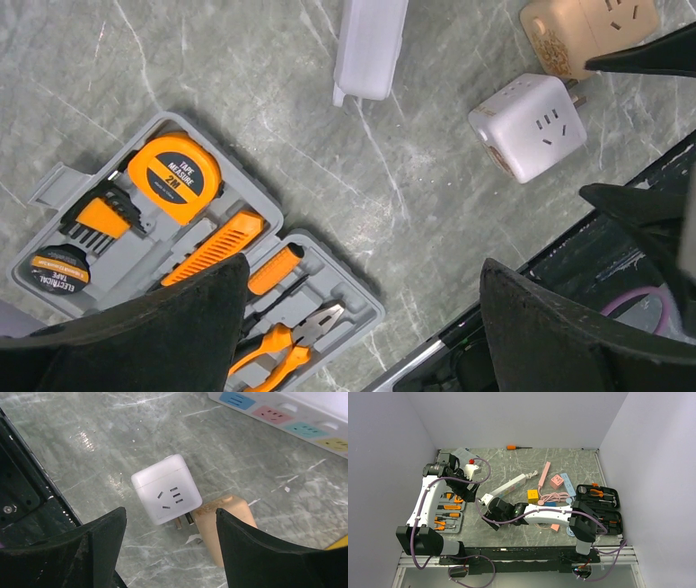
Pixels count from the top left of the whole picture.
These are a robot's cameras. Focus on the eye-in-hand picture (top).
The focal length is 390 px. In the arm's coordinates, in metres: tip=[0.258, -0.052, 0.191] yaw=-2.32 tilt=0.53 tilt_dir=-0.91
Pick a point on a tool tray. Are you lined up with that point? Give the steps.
Tool tray: pixel (55, 184)
Going straight down, the gripper lands at: (352, 159)
Offset right in the image: about -0.214 m
Offset up in the image: about -0.009 m
Image right, in the arm's axes = (cos(yaw), sin(yaw)) = (cos(-2.32), sin(-2.32)) = (-0.681, -0.732)
Image up, in the arm's axes = (-sin(yaw), cos(yaw)) = (0.732, -0.681)
Move = offset right * image right + offset up * image up = -0.214 * (-0.681, -0.732) + (-0.009) * (0.732, -0.681) = (0.139, 0.163) m
Goal = tip + move = (0.258, -0.052) + (0.139, 0.163) = (0.397, 0.111) m
Distance to move = sqrt(0.139^2 + 0.163^2) = 0.214 m
Lined up (within 0.02 m)? 0.214 >= 0.02, so no
